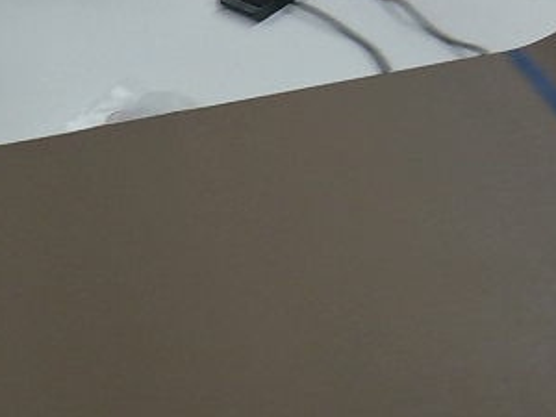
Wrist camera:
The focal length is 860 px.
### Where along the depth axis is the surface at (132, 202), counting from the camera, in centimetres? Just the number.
39.4

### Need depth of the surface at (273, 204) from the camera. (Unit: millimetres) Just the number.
391

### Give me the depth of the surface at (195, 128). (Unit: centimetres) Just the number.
43.2

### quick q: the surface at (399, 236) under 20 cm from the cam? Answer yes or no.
no

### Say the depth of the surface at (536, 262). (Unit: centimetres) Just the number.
36.4

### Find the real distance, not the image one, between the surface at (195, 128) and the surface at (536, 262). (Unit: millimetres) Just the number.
174

